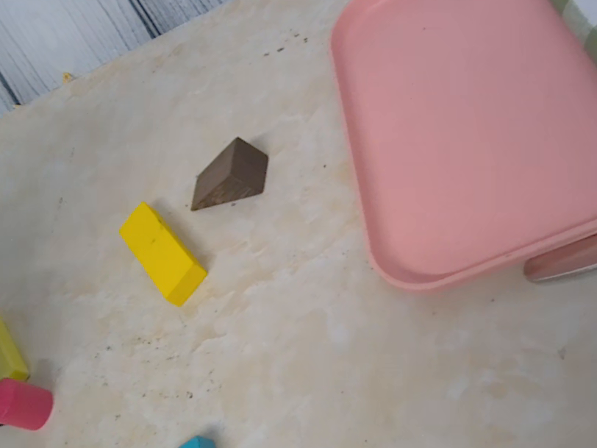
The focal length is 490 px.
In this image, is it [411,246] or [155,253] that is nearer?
[411,246]

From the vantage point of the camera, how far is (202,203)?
0.362 metres

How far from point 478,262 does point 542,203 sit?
4.2 cm

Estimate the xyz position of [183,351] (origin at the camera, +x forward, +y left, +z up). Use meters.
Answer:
(0.315, 0.074, -0.079)

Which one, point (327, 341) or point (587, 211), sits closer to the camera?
point (587, 211)

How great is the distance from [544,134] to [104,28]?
18.24 inches

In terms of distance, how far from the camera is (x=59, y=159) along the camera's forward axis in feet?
1.691

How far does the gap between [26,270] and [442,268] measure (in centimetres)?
38.1

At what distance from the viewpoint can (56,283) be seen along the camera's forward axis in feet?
1.393

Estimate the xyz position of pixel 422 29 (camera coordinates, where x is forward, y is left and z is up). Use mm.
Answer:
(335, -79, 109)

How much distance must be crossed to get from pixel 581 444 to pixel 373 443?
9.0 centimetres

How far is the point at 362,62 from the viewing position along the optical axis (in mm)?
354

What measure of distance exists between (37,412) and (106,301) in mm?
88

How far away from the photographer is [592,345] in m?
0.196

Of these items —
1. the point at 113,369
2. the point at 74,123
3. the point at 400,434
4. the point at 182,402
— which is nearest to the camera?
the point at 400,434

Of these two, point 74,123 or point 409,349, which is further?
point 74,123

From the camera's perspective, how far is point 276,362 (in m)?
0.274

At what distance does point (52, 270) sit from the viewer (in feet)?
1.434

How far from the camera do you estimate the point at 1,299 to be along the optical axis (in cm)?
46.0

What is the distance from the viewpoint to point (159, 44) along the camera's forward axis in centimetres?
51.0

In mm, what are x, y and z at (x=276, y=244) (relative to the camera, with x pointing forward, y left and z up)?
(316, 13, -15)

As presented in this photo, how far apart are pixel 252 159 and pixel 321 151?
0.048 meters

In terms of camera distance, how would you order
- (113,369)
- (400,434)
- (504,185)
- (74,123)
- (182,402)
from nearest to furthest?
1. (400,434)
2. (504,185)
3. (182,402)
4. (113,369)
5. (74,123)
